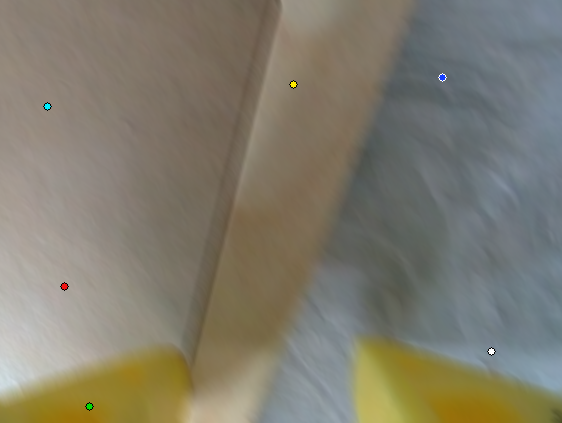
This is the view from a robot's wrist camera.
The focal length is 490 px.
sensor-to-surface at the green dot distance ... 72 millimeters
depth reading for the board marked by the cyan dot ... 87 millimeters
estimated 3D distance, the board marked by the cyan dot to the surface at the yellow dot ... 47 millimeters
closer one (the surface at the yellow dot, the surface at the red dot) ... the surface at the yellow dot
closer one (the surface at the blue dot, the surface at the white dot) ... the surface at the blue dot
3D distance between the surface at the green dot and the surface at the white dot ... 77 millimeters
